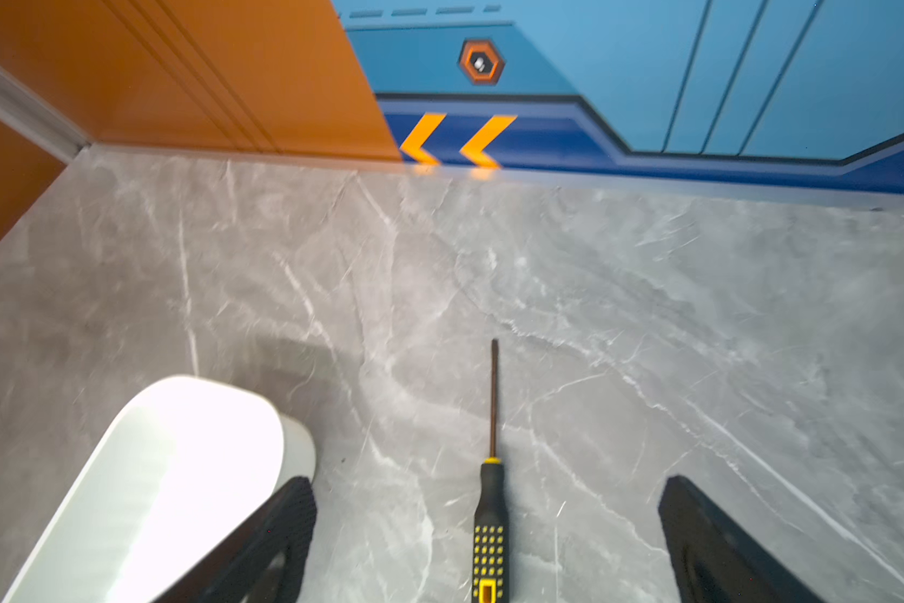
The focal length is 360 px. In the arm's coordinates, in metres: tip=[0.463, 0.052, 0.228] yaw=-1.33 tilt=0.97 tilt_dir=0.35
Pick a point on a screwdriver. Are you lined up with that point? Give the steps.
Screwdriver: pixel (485, 517)
Where the gripper would land, going straight down: (534, 497)
Gap right in the picture ≈ -0.034 m
Gap up in the picture ≈ -0.011 m
Picture right, in the arm's axes = (cos(yaw), sin(yaw)) = (cos(-1.33), sin(-1.33)) = (0.238, -0.971)
Picture up, in the arm's axes = (-sin(yaw), cos(yaw)) = (0.971, 0.238)
Move = gap right × picture right + gap up × picture up = -0.034 × (0.238, -0.971) + (-0.011) × (0.971, 0.238) = (-0.019, 0.030) m
New position = tip + move = (0.463, 0.052) + (-0.019, 0.030) = (0.444, 0.082) m
Length of the move = √((-0.019)² + 0.030²) = 0.036 m
Lined up (within 0.02 m)? 0.036 ≥ 0.02, so no
